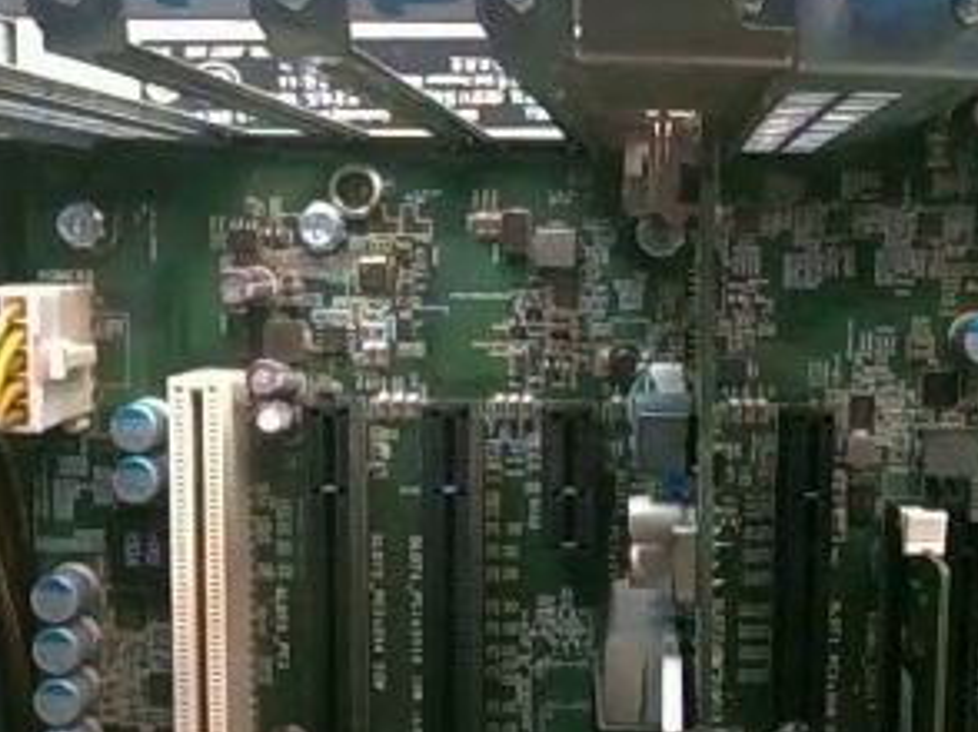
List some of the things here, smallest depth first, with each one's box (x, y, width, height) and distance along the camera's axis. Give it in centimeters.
blue capacitor: [106, 396, 64, 60]; 22.2 cm
blue capacitor: [113, 456, 53, 50]; 22.2 cm
blue capacitor: [30, 562, 73, 64]; 22.4 cm

